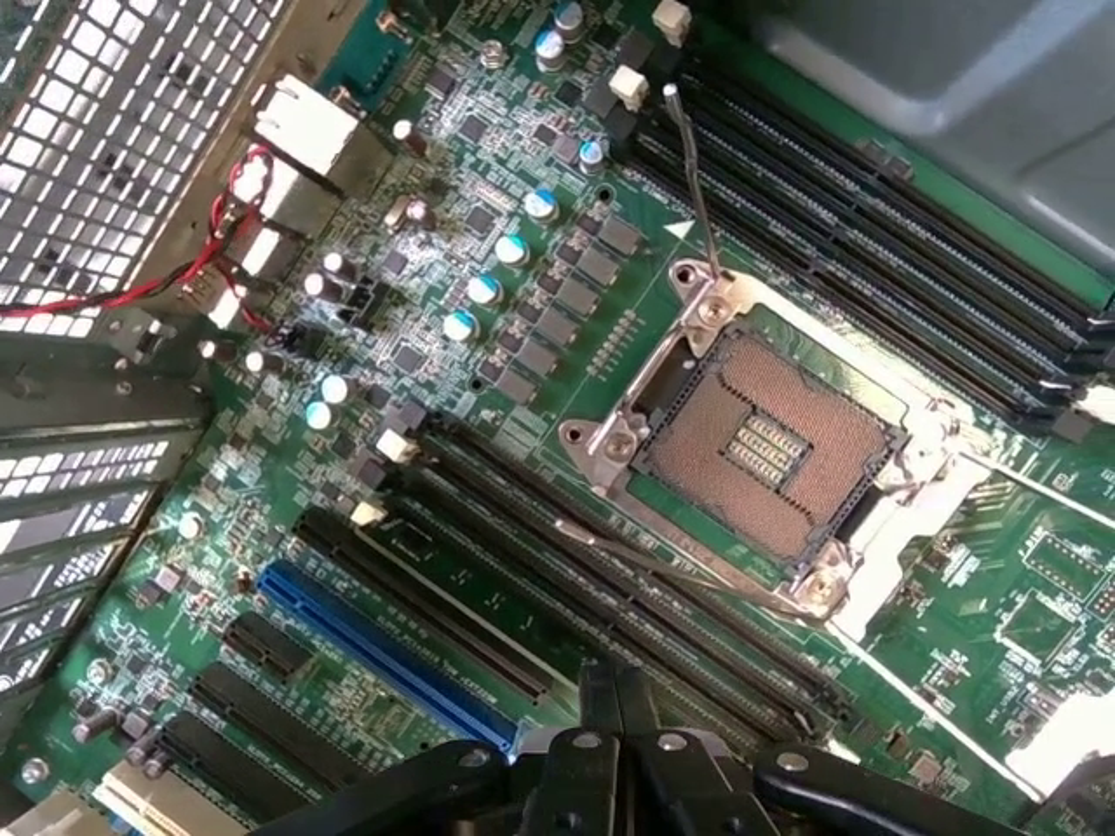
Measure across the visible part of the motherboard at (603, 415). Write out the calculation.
True span ≈ 25.3 cm
Edge pixels: (216, 412), (1103, 420)
Apparent span = sqrt((1103 - 216)^2 + (420 - 412)^2) = 887 px
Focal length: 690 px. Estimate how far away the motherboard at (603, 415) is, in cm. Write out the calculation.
Depth = focal length * true span / apparent span = 690 * 25.3 / 887 = 19.7 cm
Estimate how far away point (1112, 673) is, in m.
0.193
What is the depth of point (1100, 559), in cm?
19.2
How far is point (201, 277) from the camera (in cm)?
19.5
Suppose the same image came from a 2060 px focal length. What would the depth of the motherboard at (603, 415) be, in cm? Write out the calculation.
Depth = focal length * true span / apparent span = 2060 * 25.3 / 887 = 58.8 cm
